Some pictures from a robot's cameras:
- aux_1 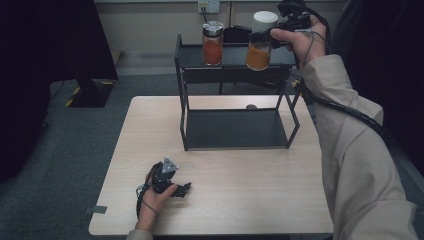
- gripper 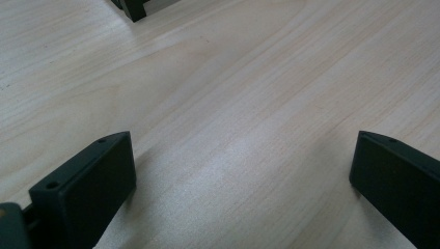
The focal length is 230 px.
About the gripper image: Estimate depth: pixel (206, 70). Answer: 14.0 cm
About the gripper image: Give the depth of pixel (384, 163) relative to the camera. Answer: 7.3 cm
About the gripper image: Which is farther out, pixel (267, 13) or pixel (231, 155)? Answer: Pixel (267, 13)
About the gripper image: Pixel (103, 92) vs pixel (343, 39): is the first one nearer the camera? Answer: Yes
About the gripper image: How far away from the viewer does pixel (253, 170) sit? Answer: 10.9 cm
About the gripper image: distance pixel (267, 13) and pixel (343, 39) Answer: 5.6 cm
